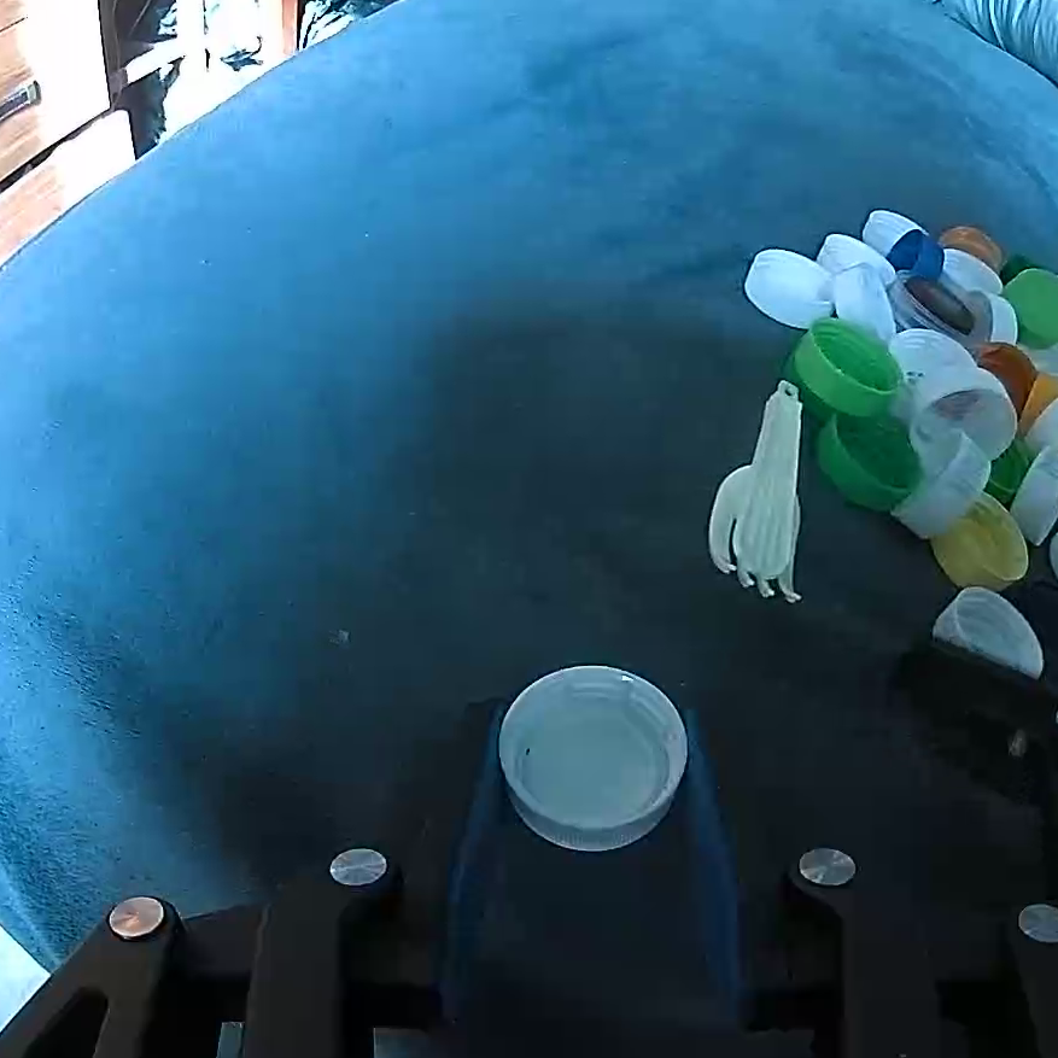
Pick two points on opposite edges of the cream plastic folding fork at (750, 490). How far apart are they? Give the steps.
Physical size ≈ 1.9 cm
Edge pixels: (718, 490), (798, 491)
Apparent size = √((798 - 718)² + (491 - 490)²) = 80 px
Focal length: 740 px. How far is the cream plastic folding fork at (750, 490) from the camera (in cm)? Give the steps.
Distance from the camera = focal length · physical size / apparent size = 740 · 1.9 / 80 = 17.6 cm
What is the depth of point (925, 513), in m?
0.17
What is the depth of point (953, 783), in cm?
14.4
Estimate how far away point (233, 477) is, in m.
0.14
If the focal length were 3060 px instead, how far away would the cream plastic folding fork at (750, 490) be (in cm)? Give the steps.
Distance from the camera = focal length · physical size / apparent size = 3060 · 1.9 / 80 = 72.7 cm
